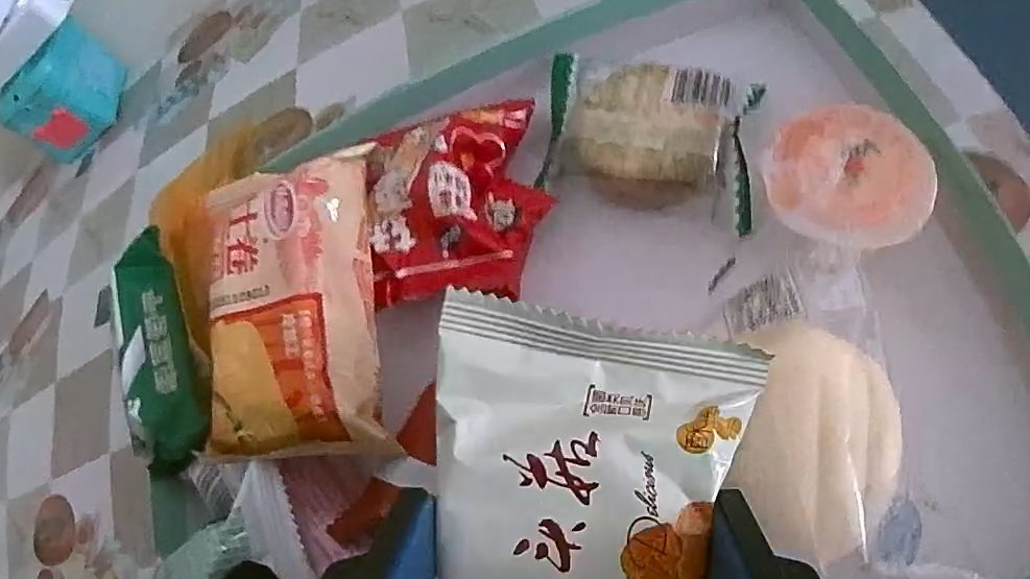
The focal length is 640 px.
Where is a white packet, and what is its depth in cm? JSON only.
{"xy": [581, 495], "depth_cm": 11.1}
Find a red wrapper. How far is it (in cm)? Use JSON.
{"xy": [446, 203], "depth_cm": 19.0}
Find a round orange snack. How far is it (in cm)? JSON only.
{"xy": [847, 173], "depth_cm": 15.6}
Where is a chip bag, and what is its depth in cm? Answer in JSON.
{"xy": [290, 317], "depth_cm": 15.9}
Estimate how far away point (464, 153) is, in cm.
20.2
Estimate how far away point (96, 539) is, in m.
0.24
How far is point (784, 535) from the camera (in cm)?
12.6
